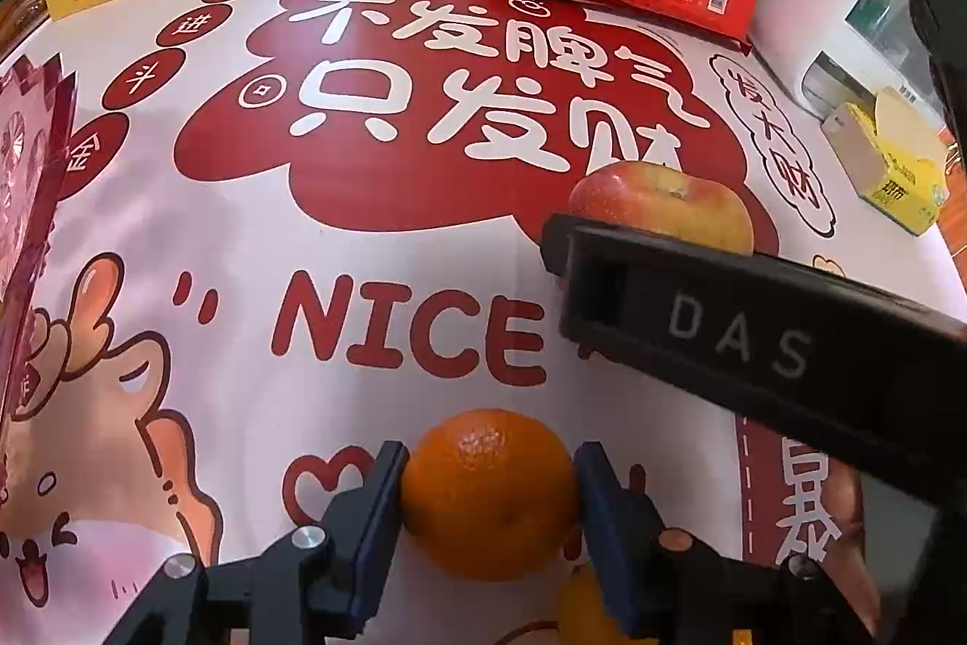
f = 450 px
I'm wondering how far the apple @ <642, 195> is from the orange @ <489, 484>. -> 0.090 meters
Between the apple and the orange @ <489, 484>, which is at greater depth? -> the apple
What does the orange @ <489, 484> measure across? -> 0.041 meters
